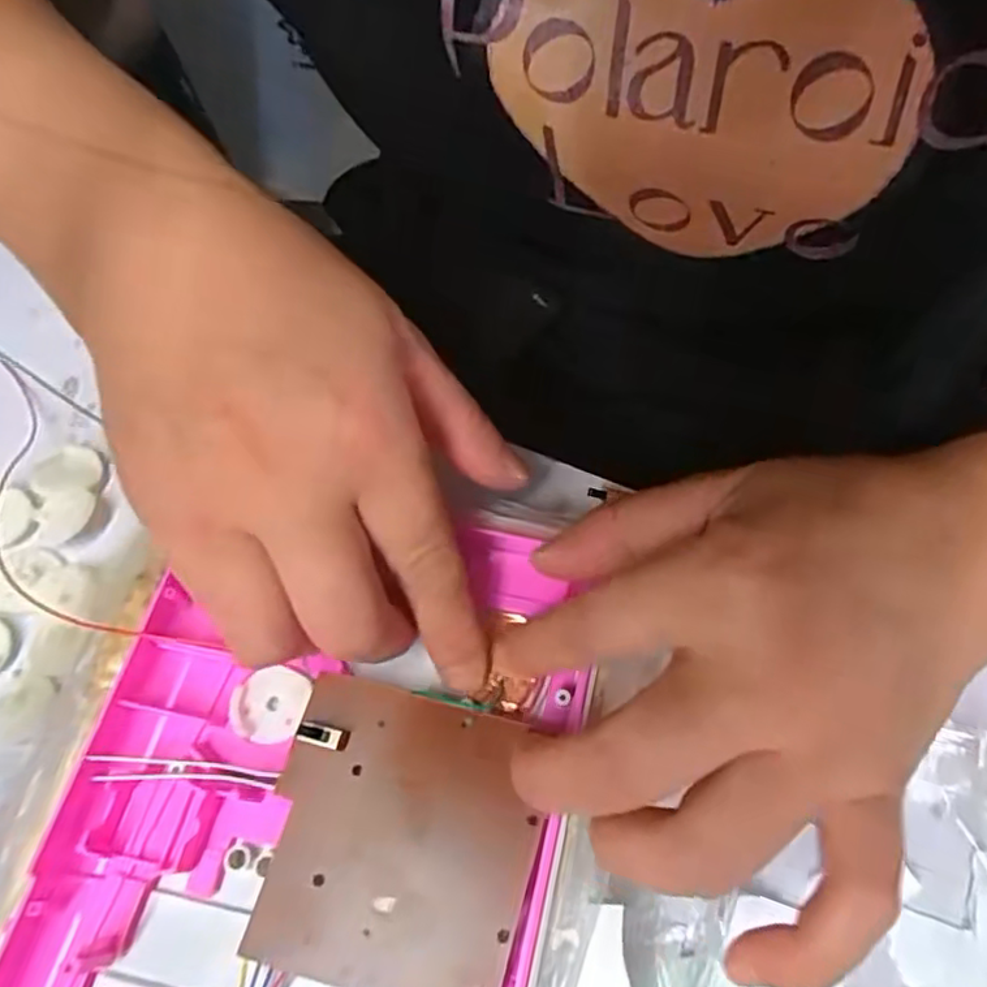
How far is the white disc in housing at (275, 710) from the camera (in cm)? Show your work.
Edge pixels: (229, 706), (307, 706)
Physical size ≈ 2.4 cm
Apparent size = 307 - 229 = 78 px
Focal length ≈ 740 px
Depth = focal length * physical size / apparent size = 740 * 2.4 / 78 = 22.8 cm
